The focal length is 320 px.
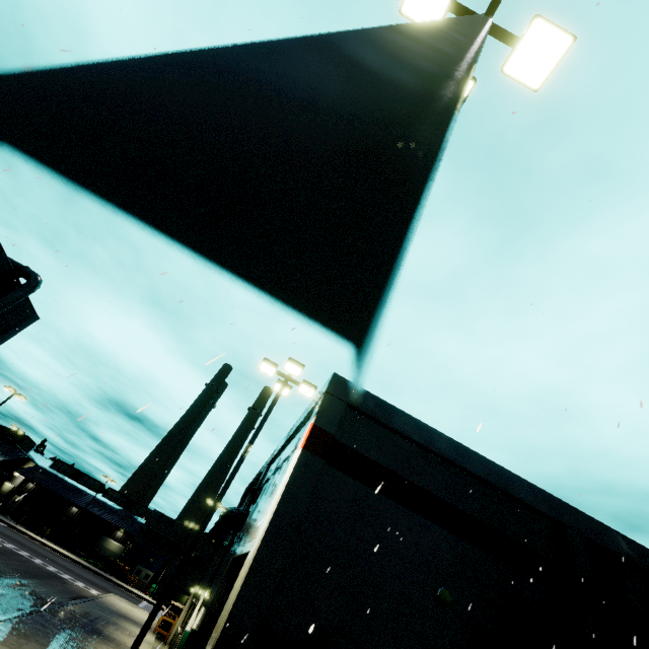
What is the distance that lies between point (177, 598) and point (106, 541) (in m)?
22.5

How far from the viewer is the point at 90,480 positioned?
218ft

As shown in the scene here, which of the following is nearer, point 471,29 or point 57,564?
point 471,29

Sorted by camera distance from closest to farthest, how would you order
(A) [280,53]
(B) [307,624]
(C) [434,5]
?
(A) [280,53] → (C) [434,5] → (B) [307,624]

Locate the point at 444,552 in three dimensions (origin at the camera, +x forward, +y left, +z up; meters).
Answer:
(11.08, -4.10, -7.77)

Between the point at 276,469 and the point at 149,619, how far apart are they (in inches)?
380

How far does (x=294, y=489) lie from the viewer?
10422 mm

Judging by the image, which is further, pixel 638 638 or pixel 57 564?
pixel 57 564

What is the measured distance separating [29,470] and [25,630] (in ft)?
219

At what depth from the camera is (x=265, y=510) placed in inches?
510

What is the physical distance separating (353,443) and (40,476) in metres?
74.1

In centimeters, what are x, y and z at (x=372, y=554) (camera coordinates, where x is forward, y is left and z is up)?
(1028, -153, -728)

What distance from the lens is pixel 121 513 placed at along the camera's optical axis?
6162 centimetres

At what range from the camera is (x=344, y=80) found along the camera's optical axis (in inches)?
10.6

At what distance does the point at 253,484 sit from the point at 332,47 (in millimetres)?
28580

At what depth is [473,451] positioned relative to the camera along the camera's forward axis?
13609 mm

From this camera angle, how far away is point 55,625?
13195 millimetres

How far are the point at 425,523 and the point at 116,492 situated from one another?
253 ft

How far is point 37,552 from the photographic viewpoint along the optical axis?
33.6 m

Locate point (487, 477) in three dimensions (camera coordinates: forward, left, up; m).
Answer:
(13.12, -6.58, -6.17)

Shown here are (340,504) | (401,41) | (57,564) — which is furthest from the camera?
(57,564)

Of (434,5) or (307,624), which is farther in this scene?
(307,624)

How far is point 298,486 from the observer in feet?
34.5
